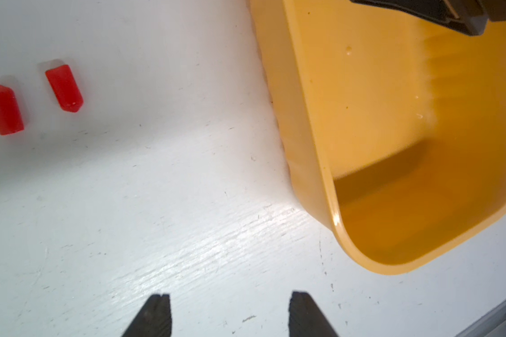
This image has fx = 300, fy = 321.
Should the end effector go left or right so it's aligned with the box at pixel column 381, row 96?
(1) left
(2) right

2

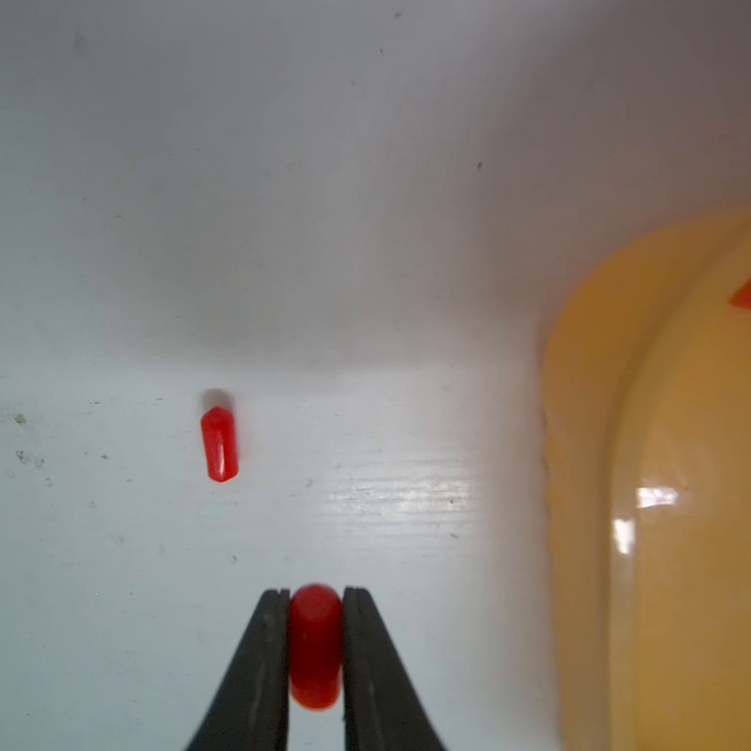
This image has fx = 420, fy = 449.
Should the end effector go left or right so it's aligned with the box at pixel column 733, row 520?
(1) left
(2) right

2

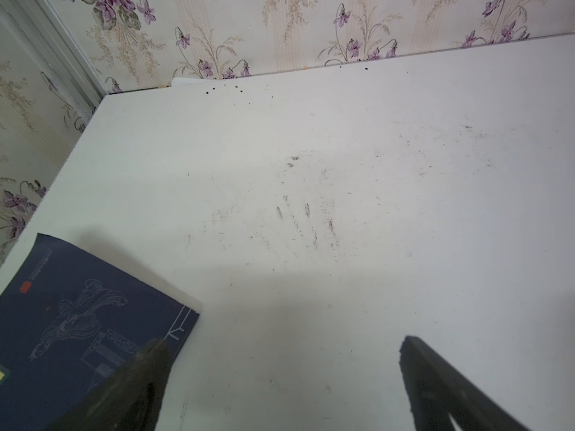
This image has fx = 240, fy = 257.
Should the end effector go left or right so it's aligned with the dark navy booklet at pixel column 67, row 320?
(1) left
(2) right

1

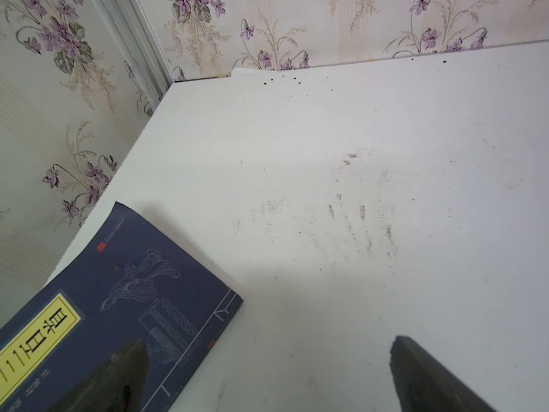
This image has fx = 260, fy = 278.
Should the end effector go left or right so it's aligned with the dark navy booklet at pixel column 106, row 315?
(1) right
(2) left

2

